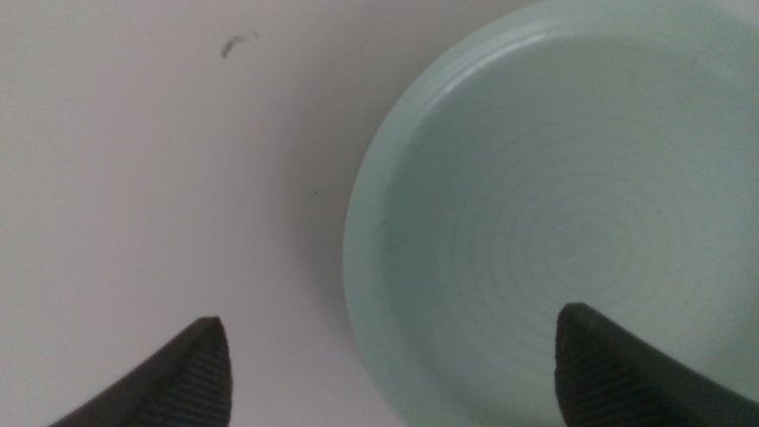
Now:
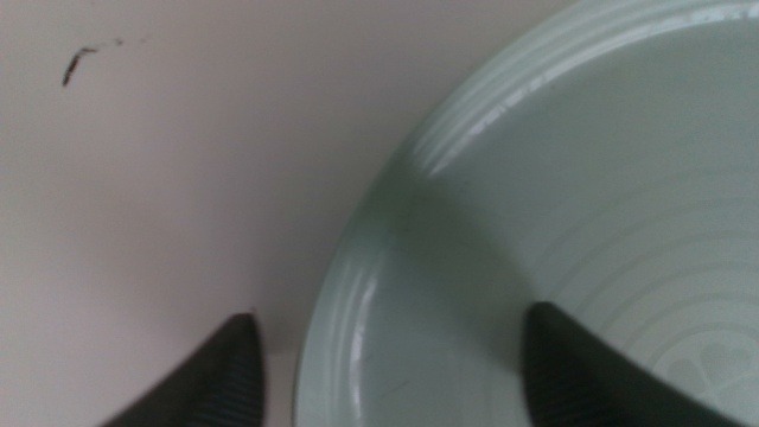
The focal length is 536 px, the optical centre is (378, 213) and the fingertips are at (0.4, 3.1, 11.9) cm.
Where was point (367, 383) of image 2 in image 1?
[381, 241]
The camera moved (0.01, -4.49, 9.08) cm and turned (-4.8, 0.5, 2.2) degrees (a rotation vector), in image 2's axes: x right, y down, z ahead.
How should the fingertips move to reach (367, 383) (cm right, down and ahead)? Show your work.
Match in image 1: (381, 241)
Lens distortion: small
Corrected for the turn = (381, 241) rotated by (4.8, -0.5, -2.2) degrees = (377, 196)
Parallax in y = 196 - 383 = -187 px
Pixels from centre = 196 - 213 = -17 px
Depth = (focal length * move down - pixels from centre * move ahead) / parallax = (536 * (-4.49) - (-17) * 9.08) / (-187) = (-2406.64 - (-154.36)) / (-187) = -2252.28 / (-187) = 12.0 cm
Right of the camera = (x - centre x) * depth / focal length = (367 - 378) * 12.0 / 536 = -0.2 cm
Down from the camera = (y - centre y) * depth / focal length = (383 - 213) * 12.0 / 536 = 3.8 cm
From the fingertips = (right, down, depth) - fingertips = (-0.2, 3.8, 12.0) - (0.4, 3.1, 11.9) = (-0.6, 0.7, 0.1) cm
Between the fingers? yes
